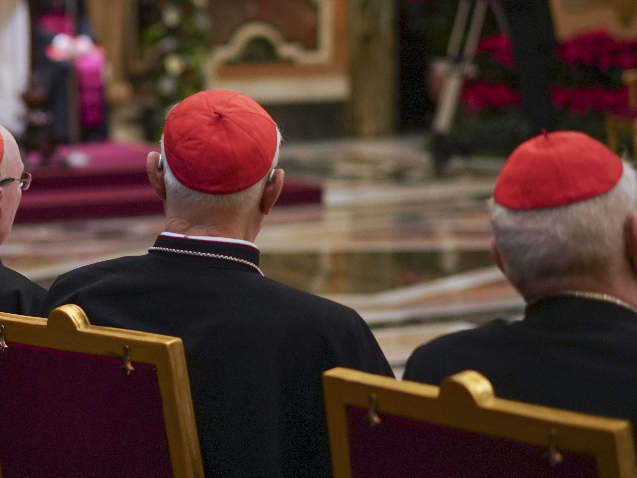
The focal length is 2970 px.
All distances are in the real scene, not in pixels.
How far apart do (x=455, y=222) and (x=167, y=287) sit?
37.2ft

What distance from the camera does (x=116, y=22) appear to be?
20.6 meters

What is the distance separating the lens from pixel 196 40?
20.5 metres

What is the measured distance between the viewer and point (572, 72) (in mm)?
20444

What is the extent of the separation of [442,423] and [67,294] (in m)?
1.56

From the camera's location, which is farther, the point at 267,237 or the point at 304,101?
the point at 304,101

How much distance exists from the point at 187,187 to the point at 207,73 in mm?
18267

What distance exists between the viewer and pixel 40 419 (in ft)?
12.1

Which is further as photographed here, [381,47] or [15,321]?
[381,47]

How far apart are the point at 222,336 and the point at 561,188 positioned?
594 mm

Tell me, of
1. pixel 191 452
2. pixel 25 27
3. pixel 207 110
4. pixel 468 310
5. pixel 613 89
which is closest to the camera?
pixel 191 452

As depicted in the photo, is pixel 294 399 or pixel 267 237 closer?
pixel 294 399

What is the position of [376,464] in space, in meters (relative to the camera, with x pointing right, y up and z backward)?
(0.06, -0.23, -3.04)

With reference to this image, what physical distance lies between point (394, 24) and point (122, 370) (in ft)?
67.4

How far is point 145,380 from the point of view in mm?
3432

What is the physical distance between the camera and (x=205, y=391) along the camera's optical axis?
3.86 m

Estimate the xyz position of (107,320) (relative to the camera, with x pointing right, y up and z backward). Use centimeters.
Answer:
(-29, -11, -409)

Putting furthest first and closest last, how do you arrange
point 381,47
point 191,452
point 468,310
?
point 381,47, point 468,310, point 191,452

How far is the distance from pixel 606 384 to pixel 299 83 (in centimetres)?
1986

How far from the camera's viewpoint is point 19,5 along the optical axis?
1645 centimetres

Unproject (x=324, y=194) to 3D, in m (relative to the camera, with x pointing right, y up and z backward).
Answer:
(0.03, 0.26, -17.13)

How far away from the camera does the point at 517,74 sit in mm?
19971

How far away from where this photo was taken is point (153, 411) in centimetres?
345
